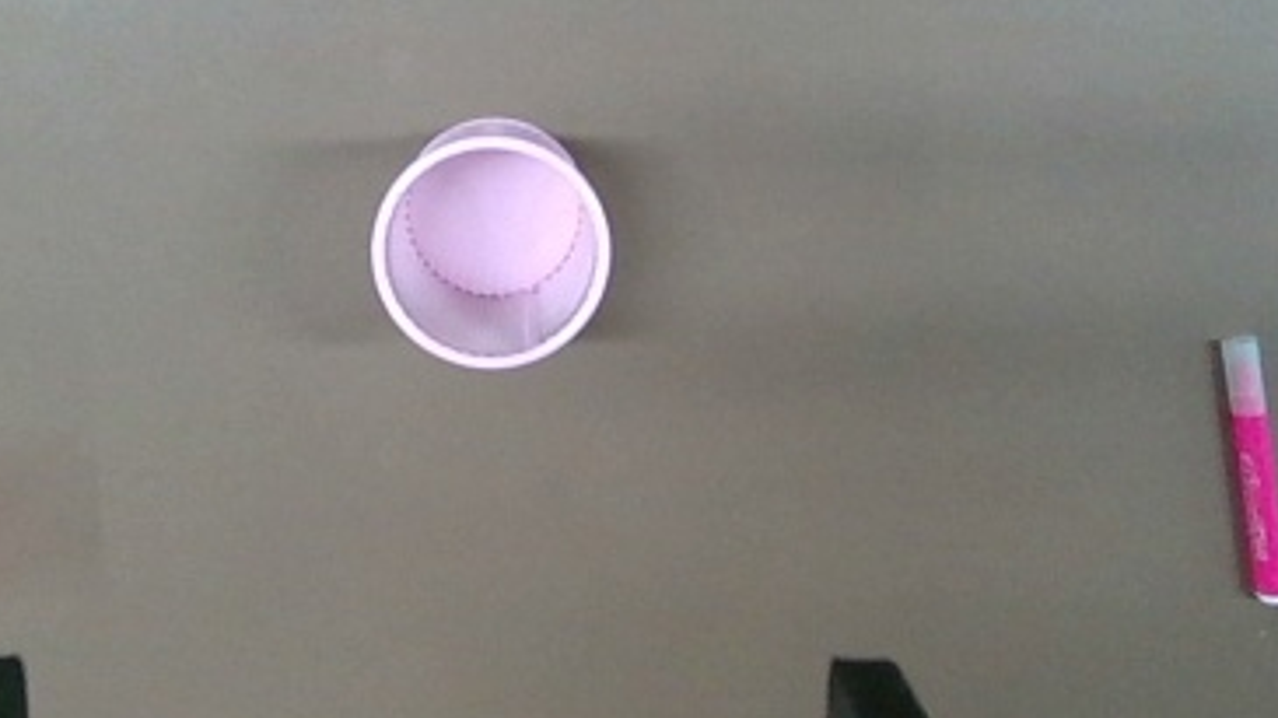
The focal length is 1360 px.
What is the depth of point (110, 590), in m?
0.638
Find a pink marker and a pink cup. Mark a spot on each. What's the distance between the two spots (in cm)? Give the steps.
Pink marker: at (1241, 355), depth ~ 61.8 cm
Pink cup: at (491, 243), depth ~ 59.5 cm
Gap across the image ~ 34.7 cm
Depth gap = 61.8 - 59.5 = 2.3 cm
Straight-line distance = sqrt(gap across the image**2 + depth gap**2) = sqrt(34.7**2 + 2.3**2) = 34.8 cm
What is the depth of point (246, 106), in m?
0.598
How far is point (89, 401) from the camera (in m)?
0.622
